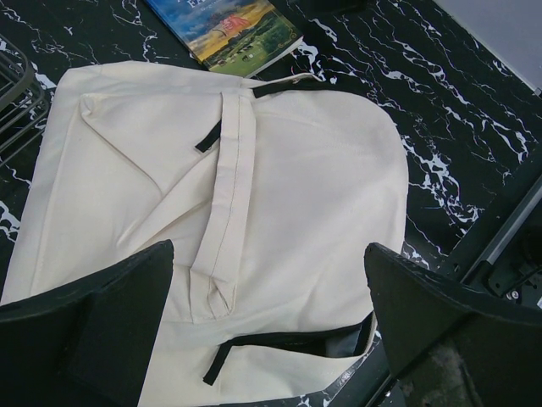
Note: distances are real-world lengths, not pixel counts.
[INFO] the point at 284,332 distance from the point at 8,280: 258mm
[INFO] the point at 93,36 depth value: 443mm
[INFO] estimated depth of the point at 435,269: 431mm
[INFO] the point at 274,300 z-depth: 322mm
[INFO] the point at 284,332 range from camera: 340mm
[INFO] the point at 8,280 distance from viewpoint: 287mm
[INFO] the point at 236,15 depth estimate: 481mm
